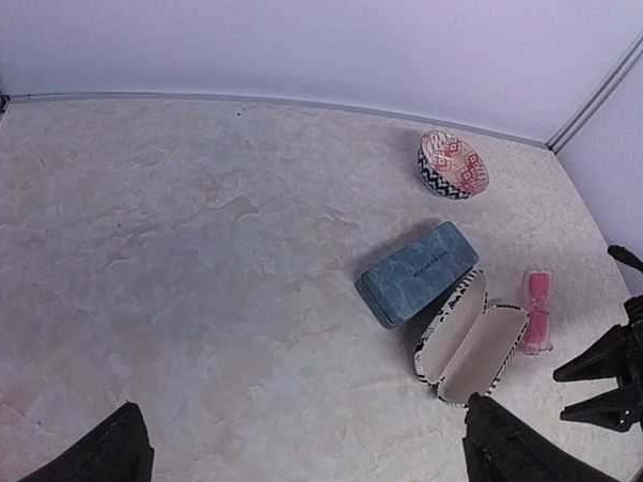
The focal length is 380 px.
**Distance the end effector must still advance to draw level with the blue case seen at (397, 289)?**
0.252 m.

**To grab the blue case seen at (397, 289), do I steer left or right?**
Right.

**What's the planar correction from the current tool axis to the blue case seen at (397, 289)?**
Right 0.098 m, down 0.124 m.

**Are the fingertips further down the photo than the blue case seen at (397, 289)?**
Yes.

